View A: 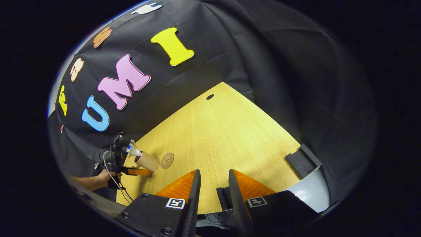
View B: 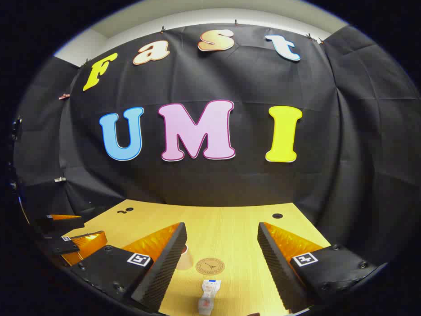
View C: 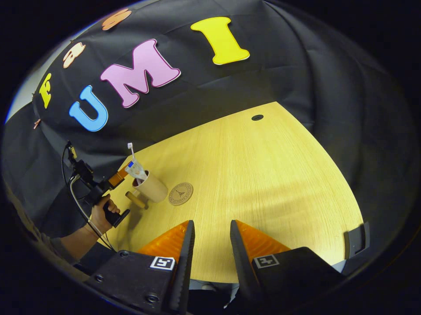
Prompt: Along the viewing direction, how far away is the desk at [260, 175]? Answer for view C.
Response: 0.315 meters

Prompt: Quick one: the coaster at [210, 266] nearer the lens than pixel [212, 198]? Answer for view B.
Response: yes

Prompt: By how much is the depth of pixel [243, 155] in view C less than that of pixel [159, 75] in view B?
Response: 0.227 meters

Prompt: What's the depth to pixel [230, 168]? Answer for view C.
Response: 0.398 meters

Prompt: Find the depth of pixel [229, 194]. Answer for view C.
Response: 0.325 meters

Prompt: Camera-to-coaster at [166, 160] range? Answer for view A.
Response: 0.421 meters

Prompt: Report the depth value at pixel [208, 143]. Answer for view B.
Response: 0.690 meters

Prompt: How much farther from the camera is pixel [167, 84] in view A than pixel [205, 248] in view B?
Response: 0.243 meters

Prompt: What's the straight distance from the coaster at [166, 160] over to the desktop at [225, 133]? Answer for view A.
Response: 0.294 meters

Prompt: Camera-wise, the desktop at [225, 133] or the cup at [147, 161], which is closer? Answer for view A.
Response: the desktop

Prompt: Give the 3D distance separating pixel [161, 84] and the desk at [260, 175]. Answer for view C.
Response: 0.620 meters

